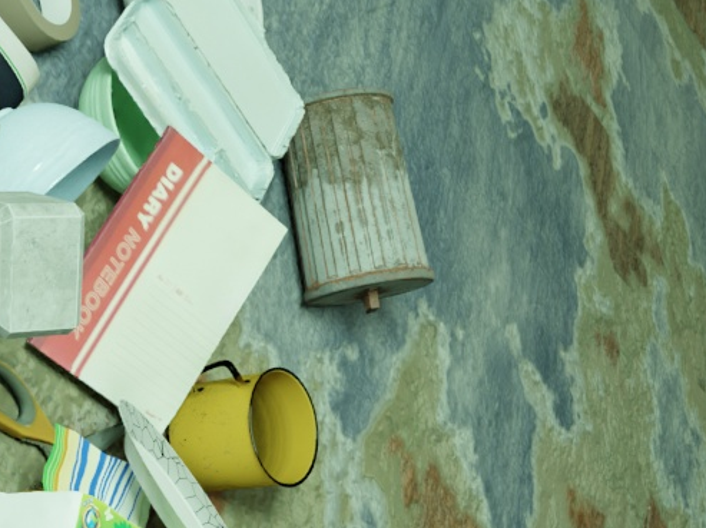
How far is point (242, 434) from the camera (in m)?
1.08
